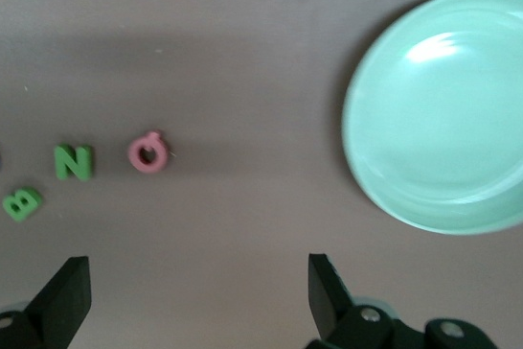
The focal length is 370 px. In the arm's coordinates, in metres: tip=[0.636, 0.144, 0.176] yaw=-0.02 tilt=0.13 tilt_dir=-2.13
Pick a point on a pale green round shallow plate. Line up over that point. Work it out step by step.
Pale green round shallow plate: at (435, 114)
Spot straight below the gripper: (222, 149)
Gap right in the picture ≈ 0.179 m
Gap up in the picture ≈ 0.034 m
Picture right, in the arm's axes = (cos(yaw), sin(yaw)) = (cos(-0.02), sin(-0.02)) = (1.000, -0.020)
Picture up, in the arm's axes = (-sin(yaw), cos(yaw)) = (0.020, 1.000)
Move = gap right × picture right + gap up × picture up = 0.179 × (1.000, -0.020) + 0.034 × (0.020, 1.000) = (0.180, 0.030) m
Goal = tip + move = (0.636, 0.144) + (0.180, 0.030) = (0.816, 0.174) m
Length of the move = √(0.180² + 0.030²) = 0.182 m
Lined up already (within 0.02 m)? 0.182 ≥ 0.02, so no
